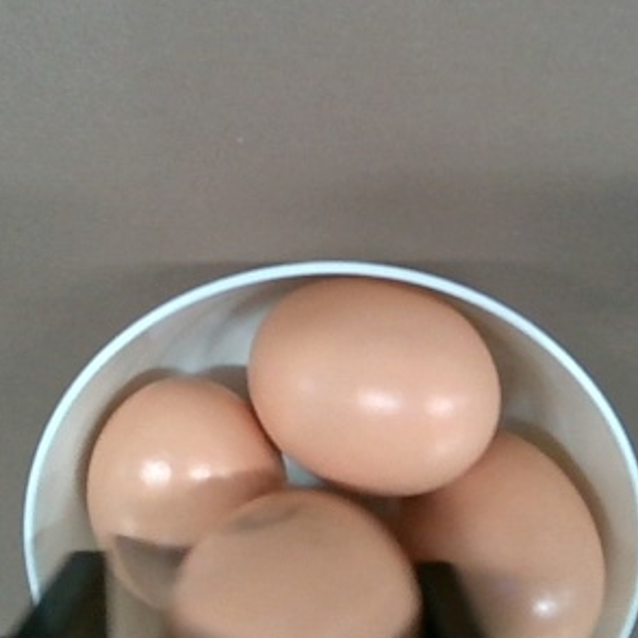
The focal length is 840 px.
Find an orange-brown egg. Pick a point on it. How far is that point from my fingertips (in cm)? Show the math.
Where the fingertips would meet: pixel (264, 595), depth ~ 16.4 cm
Orange-brown egg: pixel (511, 524), depth ~ 14.9 cm
Forward = object depth - fingertip depth = 14.9 - 16.4 = -1.5 cm
Right of the fingertips ~ 4.5 cm
Down from the fingertips ~ -1.8 cm
Distance = sqrt(forward**2 + right**2 + down**2) = sqrt((-1.5)**2 + 4.5**2 + (-1.8)**2) = 5.1 cm
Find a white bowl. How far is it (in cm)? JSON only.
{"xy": [200, 330], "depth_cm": 17.5}
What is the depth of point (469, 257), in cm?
18.8
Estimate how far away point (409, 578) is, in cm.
13.9
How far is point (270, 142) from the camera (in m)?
0.183
